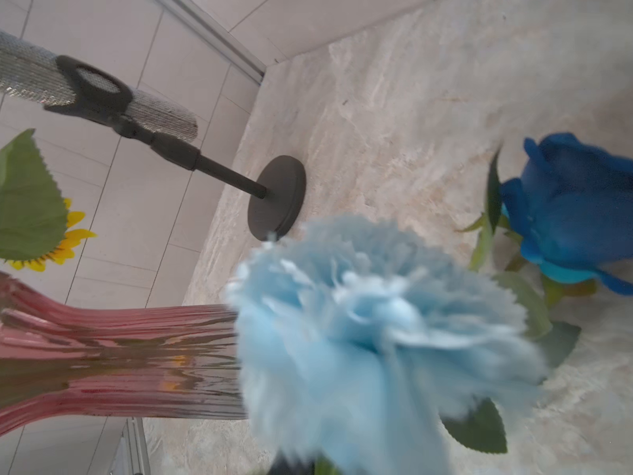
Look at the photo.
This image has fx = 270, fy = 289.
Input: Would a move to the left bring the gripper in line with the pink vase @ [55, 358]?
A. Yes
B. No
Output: A
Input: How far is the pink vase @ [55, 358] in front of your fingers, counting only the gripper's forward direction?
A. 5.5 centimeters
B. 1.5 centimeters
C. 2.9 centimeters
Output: A
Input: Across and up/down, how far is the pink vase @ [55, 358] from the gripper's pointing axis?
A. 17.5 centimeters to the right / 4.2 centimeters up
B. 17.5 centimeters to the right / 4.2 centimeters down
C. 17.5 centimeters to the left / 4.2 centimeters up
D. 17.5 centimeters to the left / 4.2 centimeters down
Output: D
